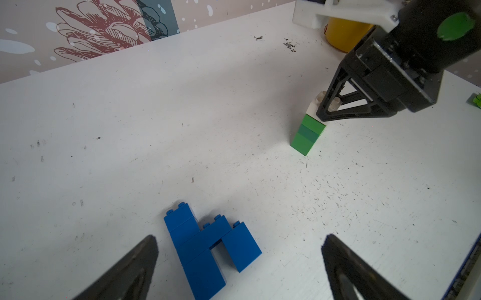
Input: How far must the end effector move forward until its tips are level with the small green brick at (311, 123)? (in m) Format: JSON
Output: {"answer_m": 0.171}
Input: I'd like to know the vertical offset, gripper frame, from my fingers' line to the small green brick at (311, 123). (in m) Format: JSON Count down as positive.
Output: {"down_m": -0.005}
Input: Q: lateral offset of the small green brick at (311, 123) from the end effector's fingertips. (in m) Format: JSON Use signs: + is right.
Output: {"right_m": 0.105}
